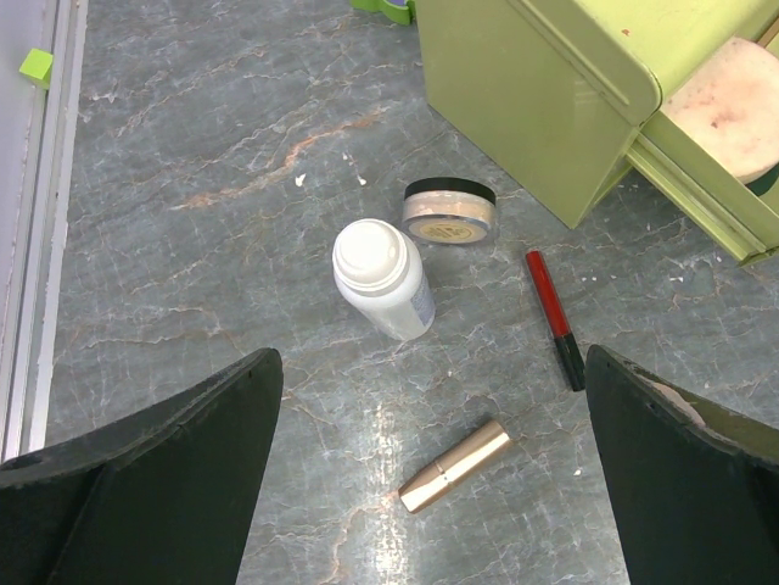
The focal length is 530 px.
> How far does the hand need to go straight ahead to be even with the rose-gold tube near [485, 444]? No need to be exact.
2 inches
> Find the depth of the red-and-black pencil near [571, 360].
[A] 9 inches [B] 14 inches
B
> Please say whether the red-and-black pencil near [571, 360] lies to the right of the robot's hand.
[A] Yes [B] No
A
> Current distance from fingertips to the small round tan jar near [449, 216]?
[A] 7 inches [B] 13 inches
A
> Does the white bottle near [377, 262] appear on the left or right relative to the tool tip?
[A] left [B] right
A
> how much further does the gripper need to advance to be level with the white bottle near [377, 262]
[A] 2 inches [B] 1 inch [C] 3 inches
C
> Do we move right or left to line up with the rose-gold tube near [485, 444]?
[A] left [B] right
B
